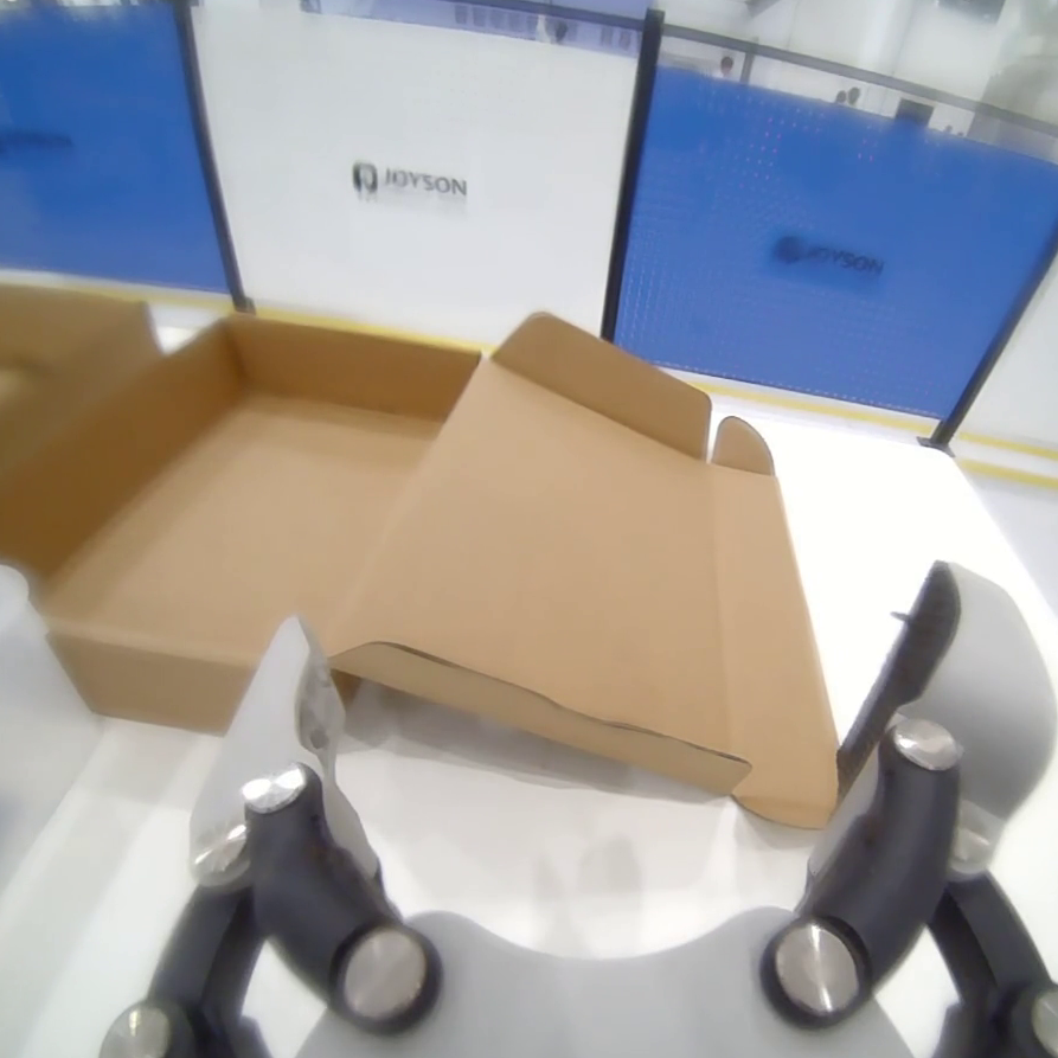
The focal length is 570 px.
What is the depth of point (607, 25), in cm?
164.8
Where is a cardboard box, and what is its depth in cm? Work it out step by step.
Pixel: (521, 538)
Edge pixels: (25, 466), (799, 591)
Size in the image = √((799 − 25)² + (591 − 466)²) = 784 px
Physical size ≈ 48.3 cm
Depth = focal length × physical size ÷ size in the image = 570 × 48.3 ÷ 784 = 35.1 cm
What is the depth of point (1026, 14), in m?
1.556
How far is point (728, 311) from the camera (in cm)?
218.9
